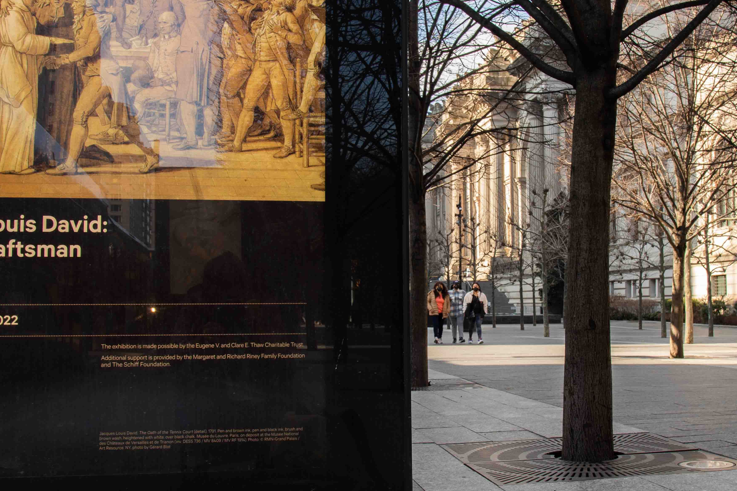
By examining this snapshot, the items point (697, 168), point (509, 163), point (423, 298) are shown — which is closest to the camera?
point (423, 298)

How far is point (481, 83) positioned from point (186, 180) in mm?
26383

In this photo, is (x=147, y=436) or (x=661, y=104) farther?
(x=661, y=104)

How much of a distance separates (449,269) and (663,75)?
56247 millimetres

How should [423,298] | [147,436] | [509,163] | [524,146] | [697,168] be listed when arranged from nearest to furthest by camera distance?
[147,436] → [423,298] → [524,146] → [697,168] → [509,163]

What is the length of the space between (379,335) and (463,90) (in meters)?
11.4

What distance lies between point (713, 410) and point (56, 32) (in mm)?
9486

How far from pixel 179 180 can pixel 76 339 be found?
2.21 ft

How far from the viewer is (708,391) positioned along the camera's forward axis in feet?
42.8

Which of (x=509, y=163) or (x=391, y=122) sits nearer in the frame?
(x=391, y=122)

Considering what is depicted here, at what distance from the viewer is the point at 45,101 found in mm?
3407

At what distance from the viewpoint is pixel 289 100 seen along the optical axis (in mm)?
3476

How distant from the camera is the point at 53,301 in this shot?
3.39 m

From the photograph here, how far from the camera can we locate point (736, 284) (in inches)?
2119

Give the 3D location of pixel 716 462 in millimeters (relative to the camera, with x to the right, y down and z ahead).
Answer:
(2875, 1802, 7323)

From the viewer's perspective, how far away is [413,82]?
13.2m

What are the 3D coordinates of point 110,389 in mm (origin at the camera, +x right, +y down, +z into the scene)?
(-914, 510, 3395)

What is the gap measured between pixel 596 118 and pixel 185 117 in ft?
17.1

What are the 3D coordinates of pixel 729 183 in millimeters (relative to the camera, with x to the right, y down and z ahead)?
(10124, -1732, 24518)

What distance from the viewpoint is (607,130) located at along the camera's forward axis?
7.87 m

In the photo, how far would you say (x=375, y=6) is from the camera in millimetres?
3543

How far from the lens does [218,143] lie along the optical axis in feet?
11.3

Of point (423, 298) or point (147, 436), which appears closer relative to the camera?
point (147, 436)
